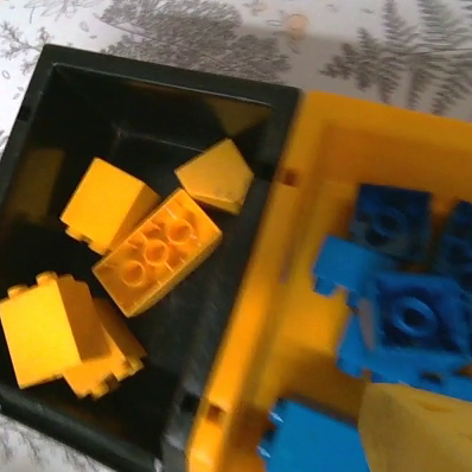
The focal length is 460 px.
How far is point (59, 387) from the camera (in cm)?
23.6
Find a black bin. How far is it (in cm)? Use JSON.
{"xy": [144, 116], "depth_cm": 23.9}
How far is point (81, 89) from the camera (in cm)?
22.4
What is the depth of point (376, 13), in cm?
25.0
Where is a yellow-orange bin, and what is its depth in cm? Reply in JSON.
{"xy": [346, 142], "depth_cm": 18.1}
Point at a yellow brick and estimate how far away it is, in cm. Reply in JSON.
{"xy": [109, 203], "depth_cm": 23.7}
